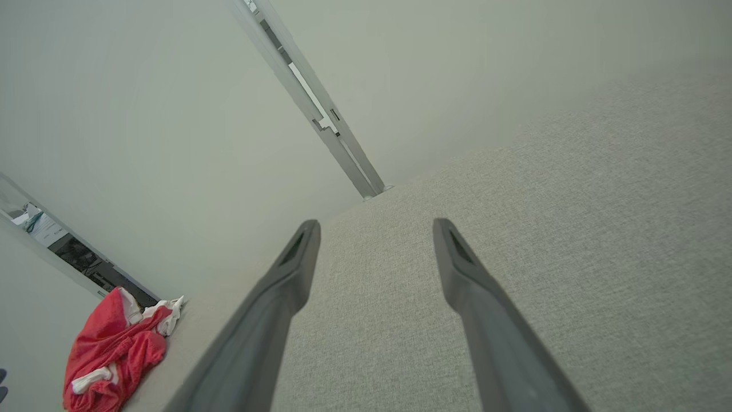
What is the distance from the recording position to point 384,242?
356 mm

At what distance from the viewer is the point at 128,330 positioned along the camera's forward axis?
453 millimetres

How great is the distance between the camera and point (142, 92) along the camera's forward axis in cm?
71.3

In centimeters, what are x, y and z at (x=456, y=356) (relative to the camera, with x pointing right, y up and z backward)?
(6.7, -11.2, -20.5)

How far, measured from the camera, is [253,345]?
62mm

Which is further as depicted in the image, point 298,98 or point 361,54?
point 298,98

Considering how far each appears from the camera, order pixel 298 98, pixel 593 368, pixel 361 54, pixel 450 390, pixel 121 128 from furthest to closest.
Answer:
pixel 121 128, pixel 298 98, pixel 361 54, pixel 450 390, pixel 593 368

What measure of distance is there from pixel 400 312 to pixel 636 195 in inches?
8.69

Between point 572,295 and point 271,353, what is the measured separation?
212 mm

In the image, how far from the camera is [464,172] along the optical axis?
394mm

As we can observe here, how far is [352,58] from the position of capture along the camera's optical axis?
0.65 meters

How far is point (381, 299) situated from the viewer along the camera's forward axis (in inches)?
11.12

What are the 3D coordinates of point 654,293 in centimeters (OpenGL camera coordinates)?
(18.1, -5.6, -16.8)

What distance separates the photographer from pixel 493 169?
0.36 meters

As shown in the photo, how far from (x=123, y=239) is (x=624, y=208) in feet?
4.28

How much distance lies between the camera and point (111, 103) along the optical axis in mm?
730

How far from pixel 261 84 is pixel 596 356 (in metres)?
0.76

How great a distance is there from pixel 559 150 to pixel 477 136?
427mm

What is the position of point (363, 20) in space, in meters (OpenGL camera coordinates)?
(-0.004, 0.405, -0.611)

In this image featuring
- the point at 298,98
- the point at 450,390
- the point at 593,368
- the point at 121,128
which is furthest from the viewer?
the point at 121,128

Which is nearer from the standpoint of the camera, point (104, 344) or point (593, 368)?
point (593, 368)

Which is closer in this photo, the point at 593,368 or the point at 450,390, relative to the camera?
the point at 593,368

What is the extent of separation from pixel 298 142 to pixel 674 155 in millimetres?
706
